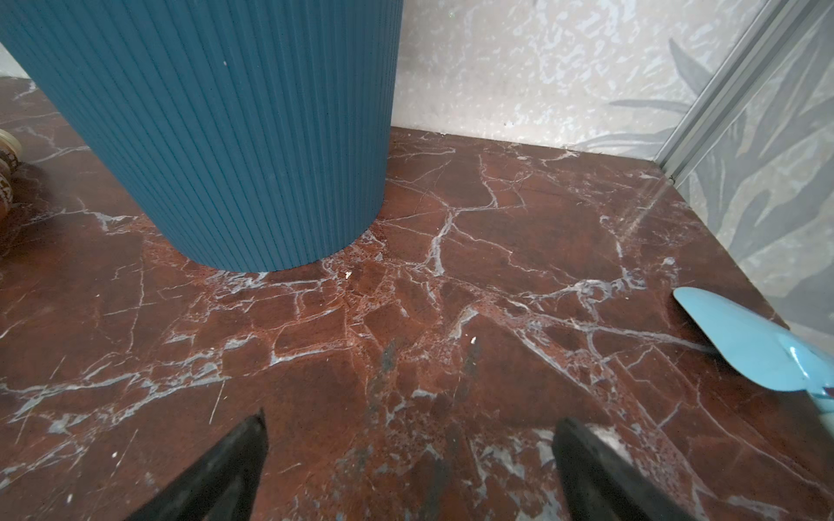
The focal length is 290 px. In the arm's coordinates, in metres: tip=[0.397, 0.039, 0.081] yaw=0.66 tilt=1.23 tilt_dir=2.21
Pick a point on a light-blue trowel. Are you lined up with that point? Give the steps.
Light-blue trowel: pixel (751, 348)
Going straight down, the gripper lands at: (392, 477)
Gap right in the picture ≈ 0.224 m
Gap up in the picture ≈ 0.060 m
Picture right, in the arm's axes = (cos(yaw), sin(yaw)) = (cos(0.66), sin(0.66)) = (0.790, 0.613)
Picture up, in the arm's axes = (-sin(yaw), cos(yaw)) = (-0.613, 0.790)
Move = gap right × picture right + gap up × picture up = 0.224 × (0.790, 0.613) + 0.060 × (-0.613, 0.790) = (0.140, 0.185) m
Goal = tip + move = (0.397, 0.039) + (0.140, 0.185) = (0.537, 0.224) m
Length of the move = √(0.140² + 0.185²) = 0.232 m
Lined up (within 0.02 m)? 0.232 ≥ 0.02, so no
